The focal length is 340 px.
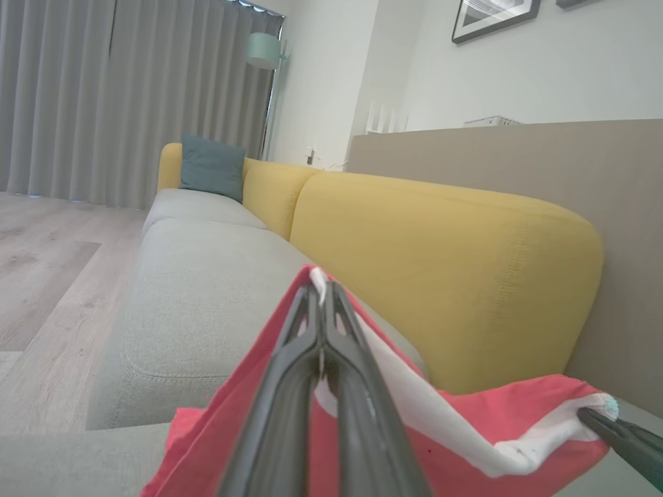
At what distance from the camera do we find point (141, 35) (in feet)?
9.588

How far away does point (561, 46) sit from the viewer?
3.822 feet

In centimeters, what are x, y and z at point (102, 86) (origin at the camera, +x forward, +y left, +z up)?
(288.2, 200.8, 142.7)

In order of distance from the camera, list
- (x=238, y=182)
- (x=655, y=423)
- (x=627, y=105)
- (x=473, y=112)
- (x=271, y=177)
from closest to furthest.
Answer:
(x=655, y=423)
(x=627, y=105)
(x=473, y=112)
(x=271, y=177)
(x=238, y=182)

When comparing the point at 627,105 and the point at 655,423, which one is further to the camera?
the point at 627,105

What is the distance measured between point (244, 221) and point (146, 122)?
2.210 metres

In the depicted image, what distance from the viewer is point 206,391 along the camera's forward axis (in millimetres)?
447

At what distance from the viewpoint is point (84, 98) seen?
2.843m

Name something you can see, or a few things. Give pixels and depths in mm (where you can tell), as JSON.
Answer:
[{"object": "yellow backrest", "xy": [444, 276], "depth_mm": 711}, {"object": "garment", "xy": [498, 415]}]

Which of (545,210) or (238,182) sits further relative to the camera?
(238,182)

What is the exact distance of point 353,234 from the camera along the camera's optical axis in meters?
1.072

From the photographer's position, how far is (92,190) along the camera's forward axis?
3.029 meters

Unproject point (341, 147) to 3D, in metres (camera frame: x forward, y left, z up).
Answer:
(1.941, -0.055, 0.574)

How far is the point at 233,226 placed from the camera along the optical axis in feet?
4.561

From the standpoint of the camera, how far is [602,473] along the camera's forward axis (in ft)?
1.167

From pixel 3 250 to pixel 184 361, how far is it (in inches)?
69.04

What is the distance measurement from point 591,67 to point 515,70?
29.0cm

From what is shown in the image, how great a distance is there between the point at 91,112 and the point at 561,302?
3.647 metres
